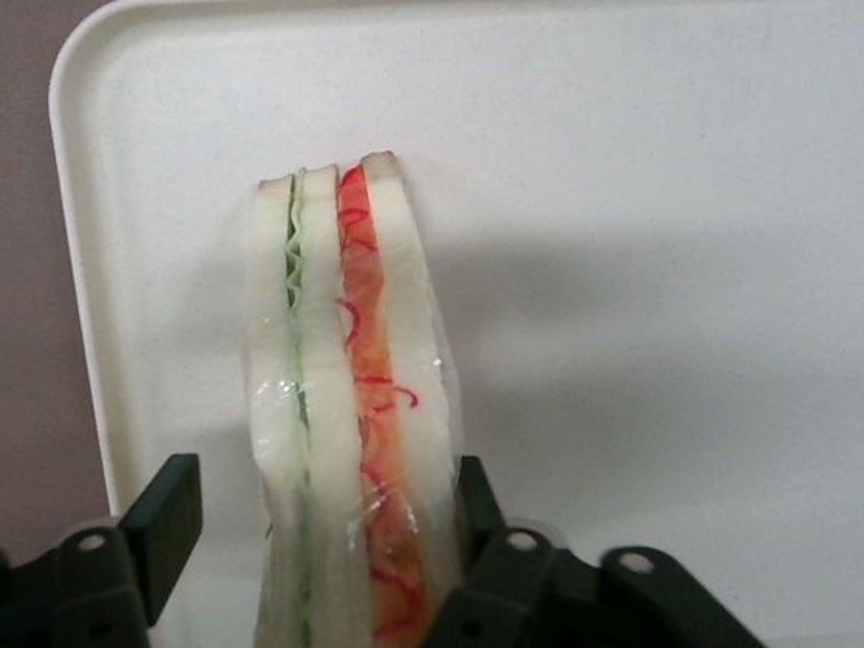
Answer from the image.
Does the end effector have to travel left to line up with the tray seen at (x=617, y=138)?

no

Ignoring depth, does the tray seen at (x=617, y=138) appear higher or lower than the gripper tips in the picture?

The tray seen at (x=617, y=138) is higher in the picture.

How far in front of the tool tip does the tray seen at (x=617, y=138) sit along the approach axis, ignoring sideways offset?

5.5 centimeters ahead.

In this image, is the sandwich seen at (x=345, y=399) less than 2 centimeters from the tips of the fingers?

no

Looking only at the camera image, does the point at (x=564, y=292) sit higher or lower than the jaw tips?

The point at (x=564, y=292) is higher in the camera image.

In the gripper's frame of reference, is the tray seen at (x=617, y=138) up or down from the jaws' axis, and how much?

Move 9.4 centimeters up.

